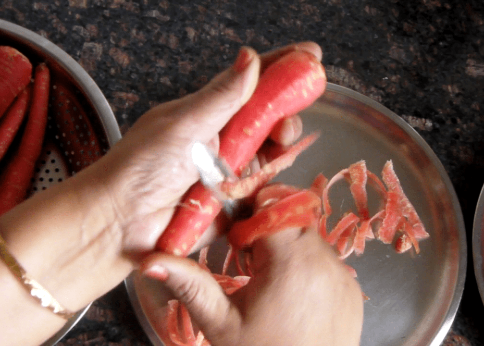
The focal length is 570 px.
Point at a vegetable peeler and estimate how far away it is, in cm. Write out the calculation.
Location: (214, 175)
Edges: (196, 141), (234, 214)
Size in pixels = √((234 - 196)² + (214 - 141)²) = 82 px
Real size ≈ 5.5 cm
Distance = focal length · real size / size in pixels = 570 · 5.5 / 82 = 38.2 cm
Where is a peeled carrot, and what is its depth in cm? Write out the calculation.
Location: (248, 138)
Edges: (165, 250), (310, 54)
Size in pixels = √((310 - 165)² + (250 - 54)²) = 244 px
Real size ≈ 17.0 cm
Distance = focal length · real size / size in pixels = 570 · 17.0 / 244 = 39.7 cm
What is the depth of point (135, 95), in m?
0.49
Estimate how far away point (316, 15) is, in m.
0.54
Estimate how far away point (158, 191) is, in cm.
37.1
